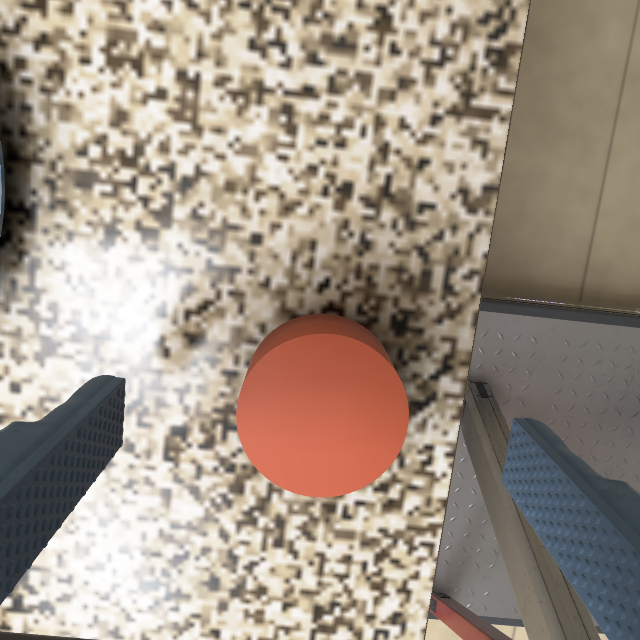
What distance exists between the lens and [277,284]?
0.782ft

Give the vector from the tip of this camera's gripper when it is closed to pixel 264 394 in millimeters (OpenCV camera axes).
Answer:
(-18, -12, 5)

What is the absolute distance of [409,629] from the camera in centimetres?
27.0

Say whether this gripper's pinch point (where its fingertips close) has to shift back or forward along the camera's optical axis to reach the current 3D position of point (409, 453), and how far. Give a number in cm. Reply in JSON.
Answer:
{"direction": "forward", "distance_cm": 4.9}

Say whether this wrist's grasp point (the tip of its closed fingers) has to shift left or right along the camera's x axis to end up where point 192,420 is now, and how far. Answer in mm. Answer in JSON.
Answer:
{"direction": "left", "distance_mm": 51}

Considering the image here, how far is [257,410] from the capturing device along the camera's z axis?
21.1 cm

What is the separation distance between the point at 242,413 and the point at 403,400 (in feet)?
0.18

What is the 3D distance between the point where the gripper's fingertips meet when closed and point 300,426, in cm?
0.9

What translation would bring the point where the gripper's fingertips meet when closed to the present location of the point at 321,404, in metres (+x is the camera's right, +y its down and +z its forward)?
(0.001, -0.008, 0.006)

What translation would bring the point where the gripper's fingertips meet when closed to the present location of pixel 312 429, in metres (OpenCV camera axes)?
(-0.002, 0.001, 0.007)

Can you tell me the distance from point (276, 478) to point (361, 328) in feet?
0.21

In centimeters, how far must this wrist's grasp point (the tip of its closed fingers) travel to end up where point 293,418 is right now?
1.1

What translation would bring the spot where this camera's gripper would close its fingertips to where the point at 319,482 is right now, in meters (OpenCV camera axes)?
(0.001, 0.020, 0.011)

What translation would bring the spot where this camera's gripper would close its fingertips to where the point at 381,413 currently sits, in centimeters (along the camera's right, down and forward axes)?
(2.2, -0.5, 0.7)

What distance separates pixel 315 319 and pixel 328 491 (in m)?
0.06

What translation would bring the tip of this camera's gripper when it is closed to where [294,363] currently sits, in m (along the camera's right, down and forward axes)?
(-0.008, -0.022, 0.003)

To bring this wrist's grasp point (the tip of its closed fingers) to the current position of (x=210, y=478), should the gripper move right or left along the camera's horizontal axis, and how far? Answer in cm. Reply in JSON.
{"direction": "left", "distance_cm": 4.5}

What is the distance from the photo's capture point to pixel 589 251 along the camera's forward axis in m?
1.18

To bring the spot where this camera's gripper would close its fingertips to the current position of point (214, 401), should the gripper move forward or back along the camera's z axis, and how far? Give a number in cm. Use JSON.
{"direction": "forward", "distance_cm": 4.2}

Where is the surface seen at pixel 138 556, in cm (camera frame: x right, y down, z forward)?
(-7.8, 10.1, 26.0)
